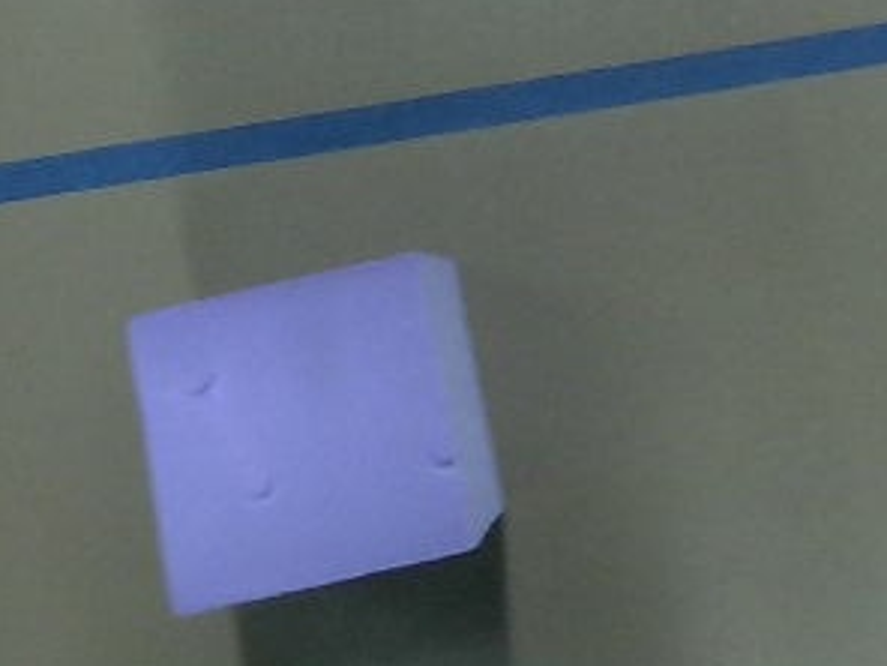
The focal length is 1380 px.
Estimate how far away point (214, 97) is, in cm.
35.0
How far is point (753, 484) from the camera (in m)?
0.34
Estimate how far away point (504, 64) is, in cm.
35.0
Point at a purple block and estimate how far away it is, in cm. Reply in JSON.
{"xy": [313, 406], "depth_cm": 28.1}
